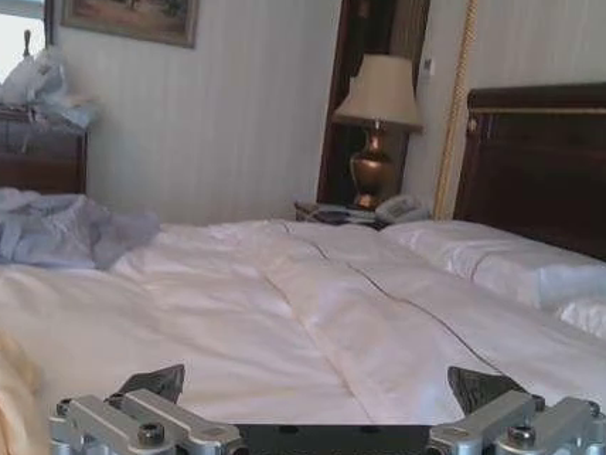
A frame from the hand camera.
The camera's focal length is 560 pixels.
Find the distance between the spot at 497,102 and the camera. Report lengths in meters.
2.129
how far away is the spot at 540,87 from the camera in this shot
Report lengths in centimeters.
192.9
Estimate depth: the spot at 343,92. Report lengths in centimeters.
381.6
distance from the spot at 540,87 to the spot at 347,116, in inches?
36.3
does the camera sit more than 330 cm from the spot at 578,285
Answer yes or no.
No
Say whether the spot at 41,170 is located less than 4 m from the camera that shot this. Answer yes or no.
Yes
